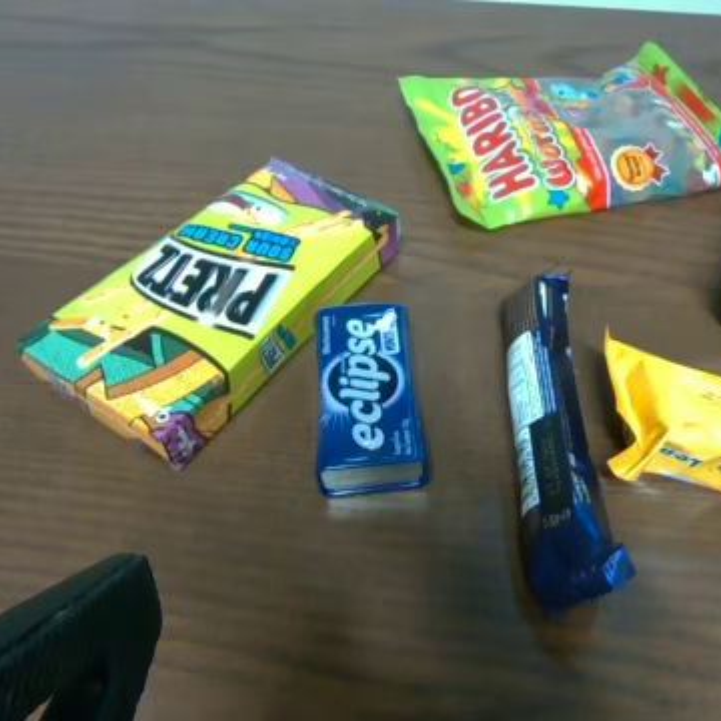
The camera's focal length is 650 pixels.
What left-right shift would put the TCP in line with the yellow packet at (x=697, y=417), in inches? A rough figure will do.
Right: 3 in.
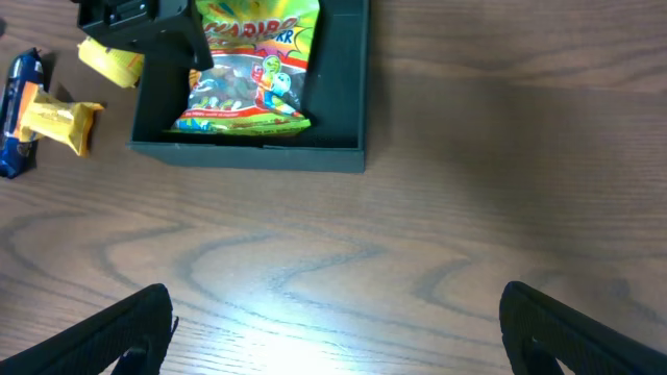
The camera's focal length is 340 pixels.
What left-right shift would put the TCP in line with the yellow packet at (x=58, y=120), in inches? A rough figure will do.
Left: 11 in.
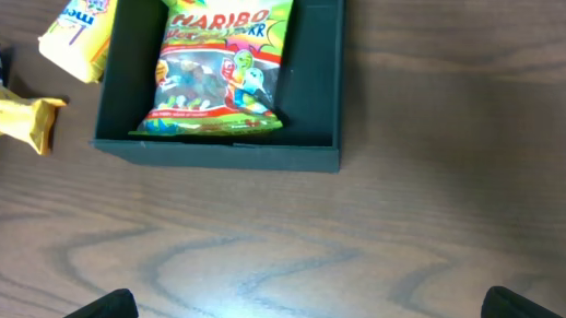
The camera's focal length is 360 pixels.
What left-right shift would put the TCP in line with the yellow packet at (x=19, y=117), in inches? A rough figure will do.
Left: 11 in.
